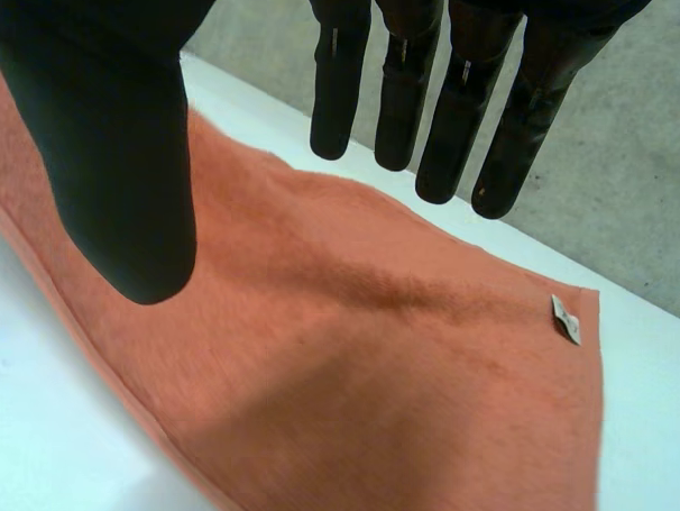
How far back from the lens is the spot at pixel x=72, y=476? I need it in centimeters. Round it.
16cm
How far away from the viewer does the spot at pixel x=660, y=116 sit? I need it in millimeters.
528mm
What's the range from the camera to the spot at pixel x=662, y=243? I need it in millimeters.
554mm
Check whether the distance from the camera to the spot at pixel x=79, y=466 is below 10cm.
No
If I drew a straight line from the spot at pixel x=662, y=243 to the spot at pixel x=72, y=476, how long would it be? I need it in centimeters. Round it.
65cm
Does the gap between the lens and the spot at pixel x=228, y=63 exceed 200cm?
No
